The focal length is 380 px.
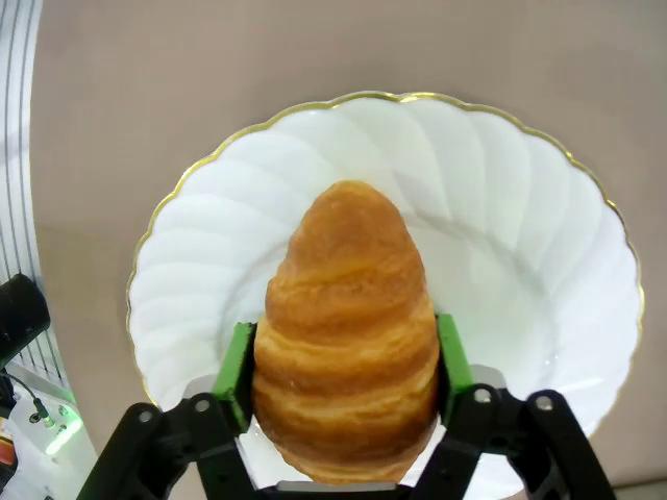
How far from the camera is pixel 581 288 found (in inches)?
4.55

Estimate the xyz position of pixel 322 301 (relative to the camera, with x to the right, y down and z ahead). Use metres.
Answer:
(-0.003, 0.012, 0.101)

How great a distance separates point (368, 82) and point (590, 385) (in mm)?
152

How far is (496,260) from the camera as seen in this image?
11.8 cm

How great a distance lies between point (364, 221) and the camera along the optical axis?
98 millimetres

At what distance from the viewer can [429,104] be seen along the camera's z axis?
3.87 inches

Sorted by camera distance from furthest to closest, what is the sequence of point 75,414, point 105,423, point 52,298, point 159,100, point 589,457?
point 75,414
point 105,423
point 52,298
point 159,100
point 589,457

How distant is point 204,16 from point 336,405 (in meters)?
0.134

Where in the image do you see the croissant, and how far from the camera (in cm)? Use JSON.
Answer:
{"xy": [348, 333], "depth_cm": 10.0}

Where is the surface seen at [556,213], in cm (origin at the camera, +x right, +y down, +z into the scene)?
(7.2, -1.4, 10.6)

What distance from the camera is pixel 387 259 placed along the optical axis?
0.330 feet

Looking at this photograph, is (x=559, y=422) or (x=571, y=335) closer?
(x=559, y=422)

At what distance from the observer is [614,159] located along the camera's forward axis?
0.347 feet

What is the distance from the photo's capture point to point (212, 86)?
116 mm

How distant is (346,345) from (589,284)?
0.091 metres

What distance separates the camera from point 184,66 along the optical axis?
11.4 centimetres

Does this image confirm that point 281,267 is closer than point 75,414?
Yes

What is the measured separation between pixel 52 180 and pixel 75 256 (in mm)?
39
